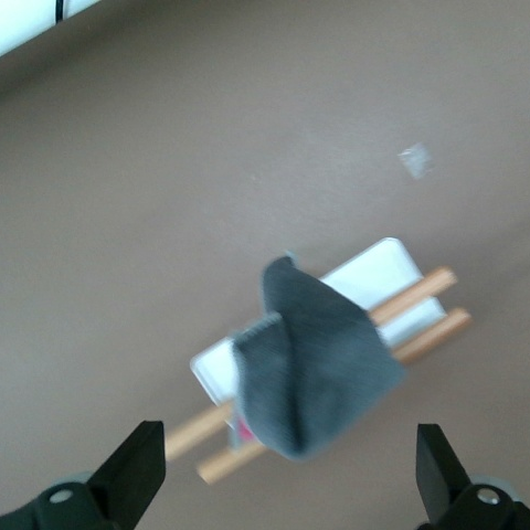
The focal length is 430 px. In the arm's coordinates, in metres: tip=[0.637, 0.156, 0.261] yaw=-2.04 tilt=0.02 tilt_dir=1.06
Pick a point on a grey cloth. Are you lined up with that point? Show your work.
Grey cloth: pixel (317, 364)
Spot straight below the gripper: (306, 348)
Offset right in the picture ~ 0.007 m
Offset up in the picture ~ -0.010 m
Picture right, in the arm's axes = (cos(yaw), sin(yaw)) = (cos(-2.04), sin(-2.04)) = (-0.452, -0.892)
Picture up, in the arm's axes = (-sin(yaw), cos(yaw)) = (0.892, -0.452)
Move = offset right * picture right + offset up * picture up = 0.007 * (-0.452, -0.892) + (-0.010) * (0.892, -0.452) = (-0.012, -0.002) m
New position = tip + move = (0.637, 0.156) + (-0.012, -0.002) = (0.625, 0.154) m
Distance to move = sqrt((-0.012)**2 + (-0.002)**2) = 0.012 m
Lined up (within 0.02 m)? 0.012 < 0.02, so yes
